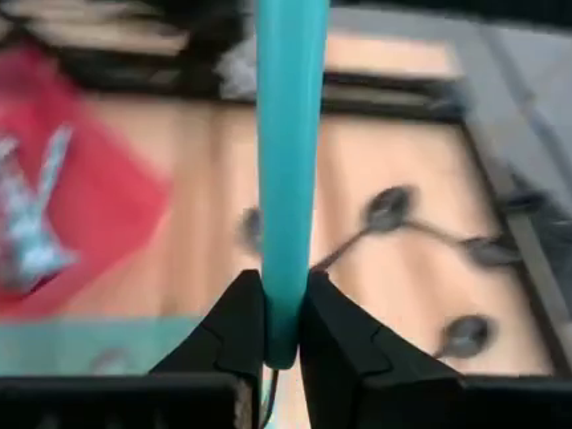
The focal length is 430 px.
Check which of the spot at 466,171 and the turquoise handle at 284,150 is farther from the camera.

the spot at 466,171

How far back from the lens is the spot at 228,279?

43.1 centimeters

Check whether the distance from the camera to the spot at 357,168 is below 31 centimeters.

no

